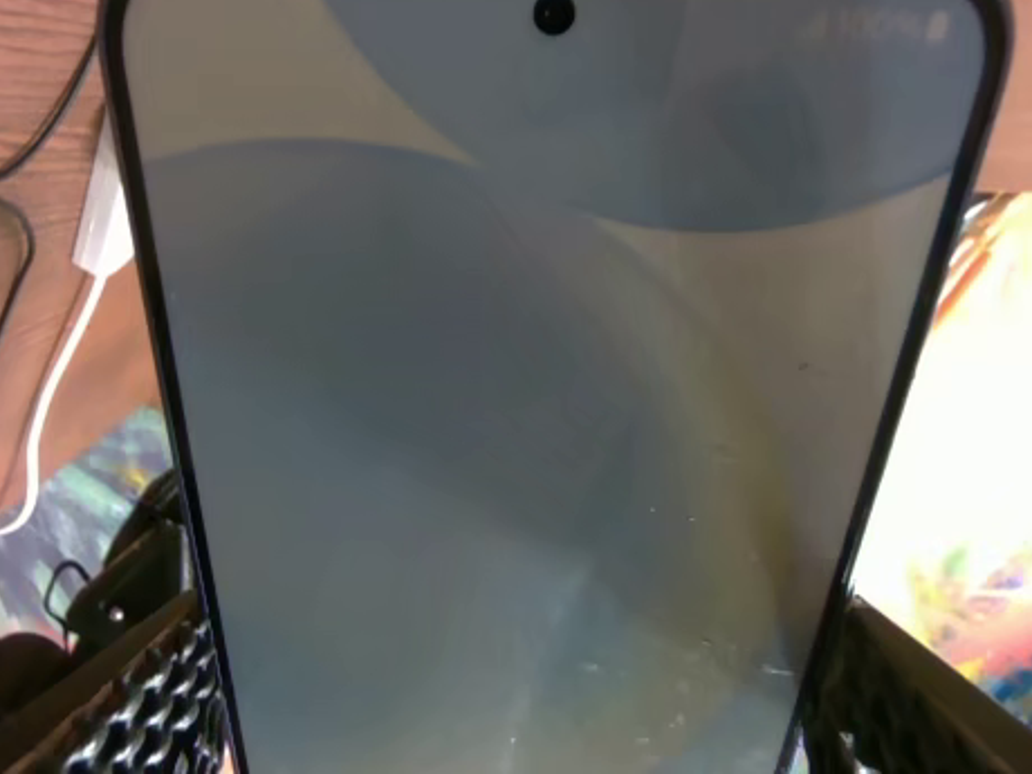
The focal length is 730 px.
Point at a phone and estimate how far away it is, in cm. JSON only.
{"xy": [546, 203], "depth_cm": 6.4}
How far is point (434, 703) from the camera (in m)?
0.090
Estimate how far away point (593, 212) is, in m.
0.064
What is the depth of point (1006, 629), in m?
1.143
